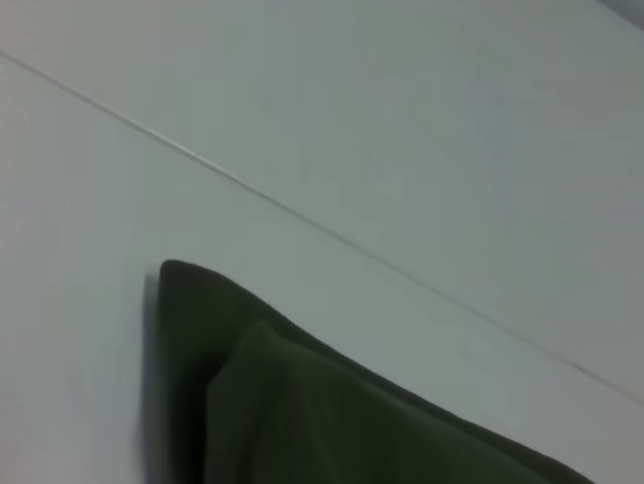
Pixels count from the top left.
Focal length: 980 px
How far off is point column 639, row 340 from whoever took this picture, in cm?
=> around 44 cm
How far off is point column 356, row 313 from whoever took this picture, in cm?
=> around 33 cm
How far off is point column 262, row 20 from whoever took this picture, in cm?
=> around 46 cm
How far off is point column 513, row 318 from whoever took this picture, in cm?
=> around 39 cm
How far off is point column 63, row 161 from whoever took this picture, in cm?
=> around 29 cm
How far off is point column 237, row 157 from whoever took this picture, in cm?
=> around 35 cm
